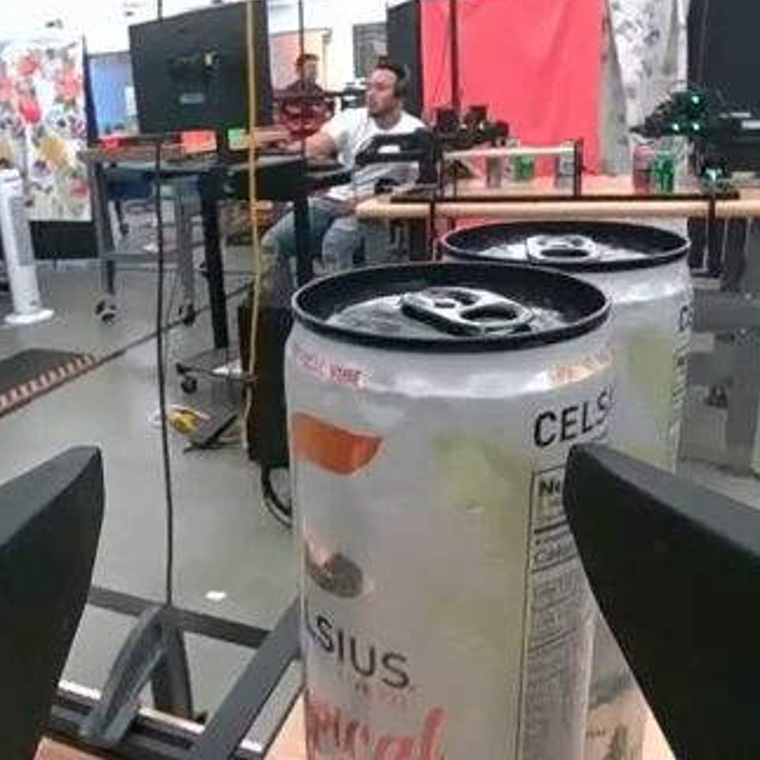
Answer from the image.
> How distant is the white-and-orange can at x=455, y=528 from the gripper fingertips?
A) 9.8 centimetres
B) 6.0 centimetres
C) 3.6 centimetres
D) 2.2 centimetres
D
